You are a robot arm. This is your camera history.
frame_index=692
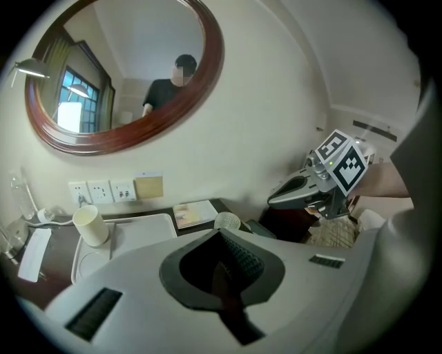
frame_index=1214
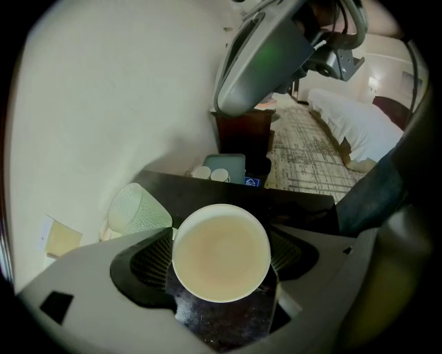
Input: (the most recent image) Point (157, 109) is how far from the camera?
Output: 351 millimetres
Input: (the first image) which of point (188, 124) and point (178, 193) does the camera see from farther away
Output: point (178, 193)
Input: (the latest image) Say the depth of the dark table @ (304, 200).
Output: 162 millimetres
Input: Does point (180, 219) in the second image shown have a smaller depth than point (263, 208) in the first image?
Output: yep
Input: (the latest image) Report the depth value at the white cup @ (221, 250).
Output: 81 millimetres
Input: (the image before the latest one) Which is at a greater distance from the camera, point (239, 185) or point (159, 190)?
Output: point (239, 185)
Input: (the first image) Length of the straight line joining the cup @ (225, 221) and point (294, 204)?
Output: 228 millimetres
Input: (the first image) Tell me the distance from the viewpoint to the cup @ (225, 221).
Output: 333 millimetres
